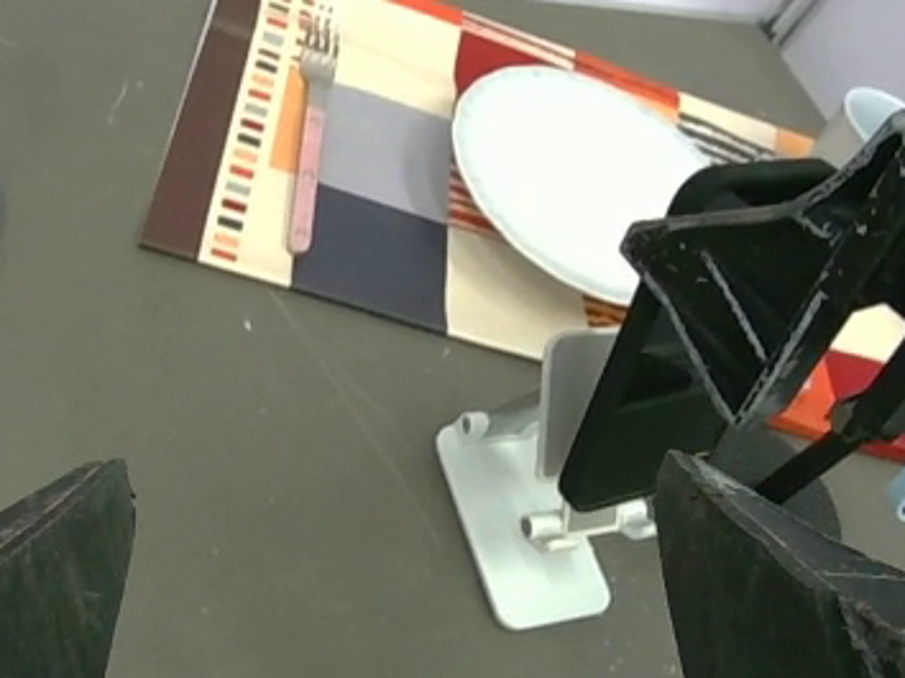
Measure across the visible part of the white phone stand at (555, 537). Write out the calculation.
True span ≈ 11.2 cm
Opposite edges: (527, 398), (572, 618)
Span in the image = √((572 - 527)² + (618 - 398)²) = 225 px
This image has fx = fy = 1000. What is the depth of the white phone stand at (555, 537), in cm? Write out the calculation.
Depth = focal length × true span / span in the image = 1000 × 11.2 / 225 = 49.8 cm
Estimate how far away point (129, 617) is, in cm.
41.6
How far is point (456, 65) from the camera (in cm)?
71.3
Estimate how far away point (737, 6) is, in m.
0.951
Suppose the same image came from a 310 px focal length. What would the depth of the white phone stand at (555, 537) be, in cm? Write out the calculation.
Depth = focal length × true span / span in the image = 310 × 11.2 / 225 = 15.4 cm
